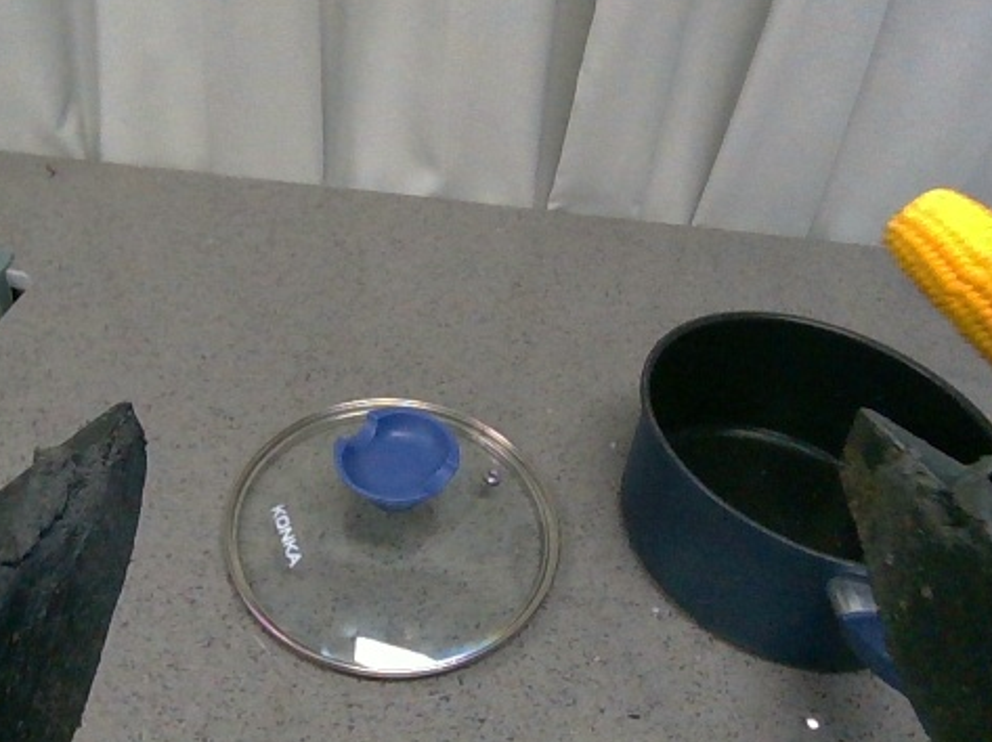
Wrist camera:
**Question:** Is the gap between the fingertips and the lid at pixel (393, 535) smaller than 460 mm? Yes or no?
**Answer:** Yes.

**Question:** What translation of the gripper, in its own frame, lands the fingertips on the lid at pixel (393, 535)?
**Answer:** You'd move 1.8 cm to the left, 25.8 cm down and 22.5 cm forward.

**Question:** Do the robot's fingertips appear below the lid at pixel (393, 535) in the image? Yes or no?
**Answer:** No.

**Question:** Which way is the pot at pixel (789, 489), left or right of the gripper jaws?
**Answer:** Right, as far as I can tell.

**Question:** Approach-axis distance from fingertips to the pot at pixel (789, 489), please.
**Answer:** I'd say 26.3 cm.

